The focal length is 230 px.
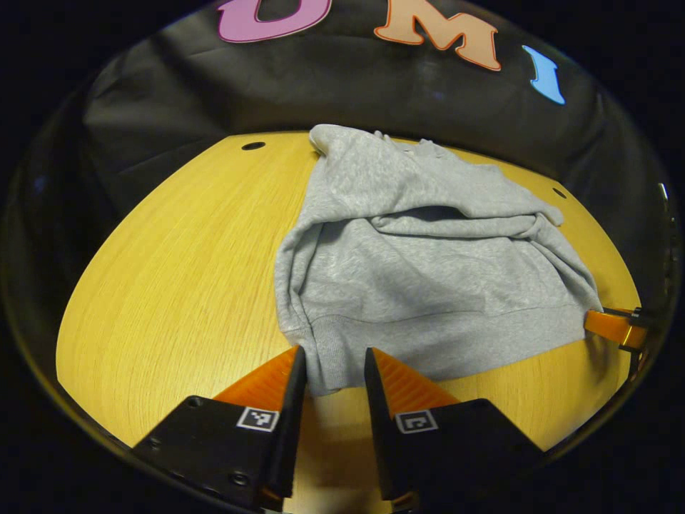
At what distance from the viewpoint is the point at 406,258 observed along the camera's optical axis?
0.641 feet

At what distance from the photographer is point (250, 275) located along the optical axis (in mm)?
186

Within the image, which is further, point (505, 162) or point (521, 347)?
point (505, 162)

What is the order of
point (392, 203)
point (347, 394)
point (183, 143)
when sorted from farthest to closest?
1. point (183, 143)
2. point (392, 203)
3. point (347, 394)

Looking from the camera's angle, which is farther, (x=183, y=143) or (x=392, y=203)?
(x=183, y=143)

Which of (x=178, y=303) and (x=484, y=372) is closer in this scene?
(x=484, y=372)

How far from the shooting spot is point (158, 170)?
44.2 centimetres

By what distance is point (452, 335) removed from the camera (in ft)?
0.467

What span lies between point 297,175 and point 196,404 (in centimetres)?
32.5

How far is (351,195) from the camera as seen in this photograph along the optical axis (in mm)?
218

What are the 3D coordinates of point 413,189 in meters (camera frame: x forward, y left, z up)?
(0.209, -0.070, 0.076)

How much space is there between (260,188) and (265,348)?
0.773 ft

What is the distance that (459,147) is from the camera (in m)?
0.474

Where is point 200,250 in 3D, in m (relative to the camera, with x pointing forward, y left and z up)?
(0.202, 0.145, 0.008)

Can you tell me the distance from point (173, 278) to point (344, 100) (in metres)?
0.517

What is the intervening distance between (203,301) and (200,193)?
0.697ft

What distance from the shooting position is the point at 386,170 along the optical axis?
21.5 cm

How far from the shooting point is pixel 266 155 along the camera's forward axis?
0.376 meters

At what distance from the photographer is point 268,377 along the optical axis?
0.305ft

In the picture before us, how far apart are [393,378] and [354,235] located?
0.453ft

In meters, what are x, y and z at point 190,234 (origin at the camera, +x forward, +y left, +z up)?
(0.219, 0.173, 0.030)

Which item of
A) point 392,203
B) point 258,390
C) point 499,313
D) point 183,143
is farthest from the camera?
point 183,143
